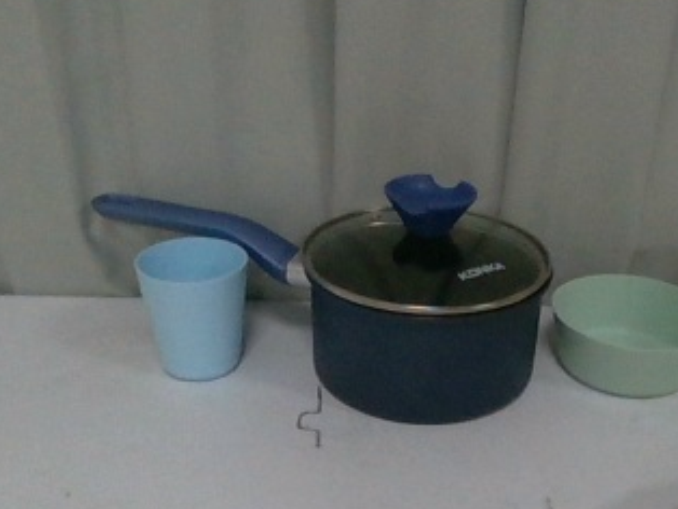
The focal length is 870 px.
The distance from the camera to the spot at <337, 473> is 52.2 cm.
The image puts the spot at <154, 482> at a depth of 51.7 cm.
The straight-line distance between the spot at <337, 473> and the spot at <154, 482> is 11.2 cm.
